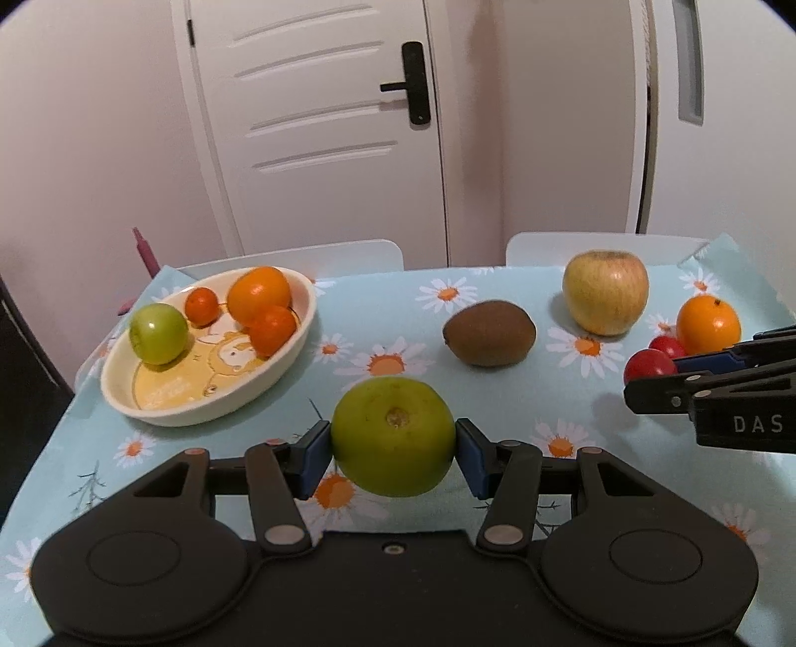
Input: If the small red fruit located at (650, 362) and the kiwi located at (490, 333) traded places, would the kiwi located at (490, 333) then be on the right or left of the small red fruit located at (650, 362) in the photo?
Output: right
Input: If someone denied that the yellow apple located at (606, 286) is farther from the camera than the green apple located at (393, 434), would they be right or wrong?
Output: wrong
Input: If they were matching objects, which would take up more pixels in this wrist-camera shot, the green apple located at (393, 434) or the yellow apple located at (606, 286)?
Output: the green apple
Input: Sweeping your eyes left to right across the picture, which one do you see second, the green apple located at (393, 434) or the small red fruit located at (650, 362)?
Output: the small red fruit
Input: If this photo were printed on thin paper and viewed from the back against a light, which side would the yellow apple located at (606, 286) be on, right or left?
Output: left
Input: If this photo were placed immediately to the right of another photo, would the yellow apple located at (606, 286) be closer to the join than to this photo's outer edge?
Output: no
